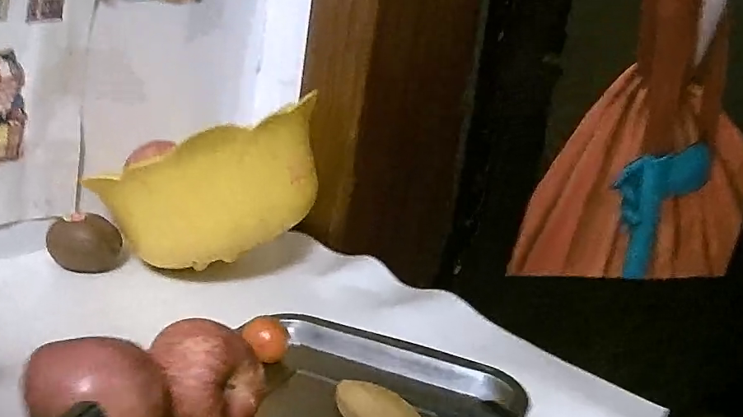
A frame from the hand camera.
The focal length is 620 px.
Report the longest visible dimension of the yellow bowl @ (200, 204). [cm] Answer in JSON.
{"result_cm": 16.9}
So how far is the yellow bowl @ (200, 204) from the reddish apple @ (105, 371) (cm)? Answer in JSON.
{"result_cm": 20.9}
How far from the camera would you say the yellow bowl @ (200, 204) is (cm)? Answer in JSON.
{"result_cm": 45.6}
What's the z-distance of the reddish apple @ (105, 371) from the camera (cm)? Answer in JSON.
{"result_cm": 26.9}
